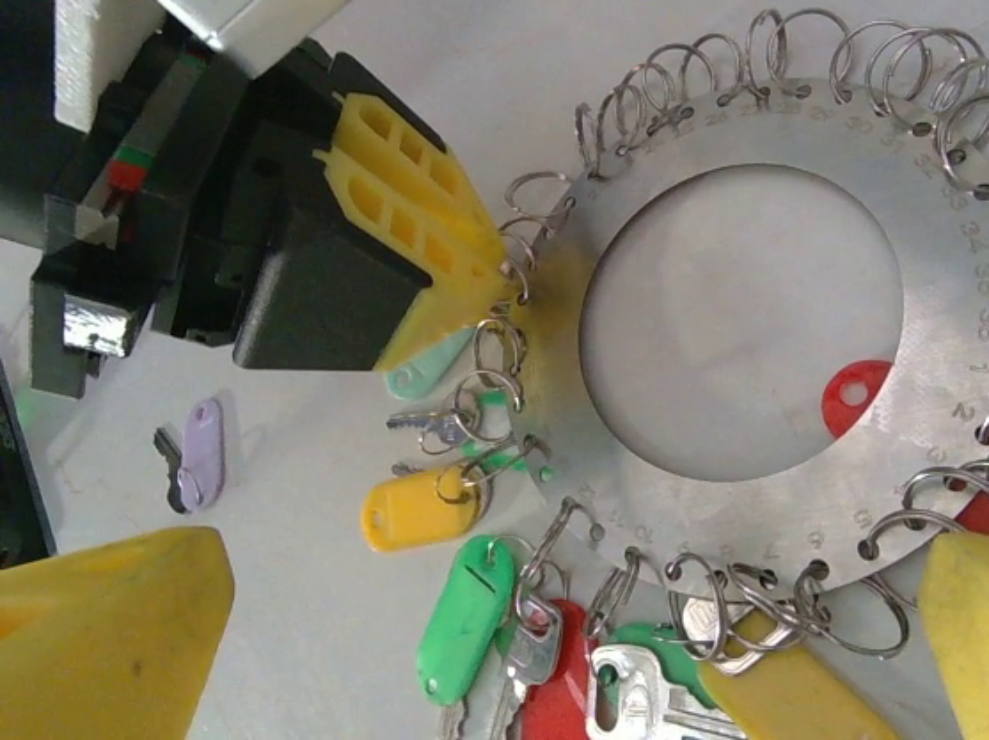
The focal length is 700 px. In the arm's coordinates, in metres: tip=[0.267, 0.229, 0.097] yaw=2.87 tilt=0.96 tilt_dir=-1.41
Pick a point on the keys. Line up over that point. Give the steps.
Keys: at (471, 600)
Going straight down, the gripper lands at: (759, 573)
Offset right in the picture ≈ -0.081 m
Offset up in the picture ≈ -0.007 m
Picture right, in the arm's axes = (cos(yaw), sin(yaw)) = (cos(2.87), sin(2.87)) = (-0.963, 0.268)
Picture up, in the arm's axes = (-sin(yaw), cos(yaw)) = (-0.268, -0.963)
Move = offset right * picture right + offset up * picture up = -0.081 * (-0.963, 0.268) + (-0.007) * (-0.268, -0.963) = (0.080, -0.015) m
New position = tip + move = (0.267, 0.229) + (0.080, -0.015) = (0.347, 0.214) m
Length of the move = sqrt(0.080^2 + (-0.015)^2) = 0.081 m
Lined up already (within 0.02 m)? 0.081 >= 0.02, so no
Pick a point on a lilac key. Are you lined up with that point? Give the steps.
Lilac key: at (201, 453)
Going straight down, the gripper lands at: (759, 573)
Offset right in the picture ≈ -0.230 m
Offset up in the picture ≈ 0.046 m
Picture right, in the arm's axes = (cos(yaw), sin(yaw)) = (cos(2.87), sin(2.87)) = (-0.963, 0.268)
Picture up, in the arm's axes = (-sin(yaw), cos(yaw)) = (-0.268, -0.963)
Move = offset right * picture right + offset up * picture up = -0.230 * (-0.963, 0.268) + 0.046 * (-0.268, -0.963) = (0.209, -0.106) m
New position = tip + move = (0.267, 0.229) + (0.209, -0.106) = (0.476, 0.123) m
Length of the move = sqrt(0.209^2 + (-0.106)^2) = 0.234 m
Lined up (within 0.02 m)? 0.234 >= 0.02, so no
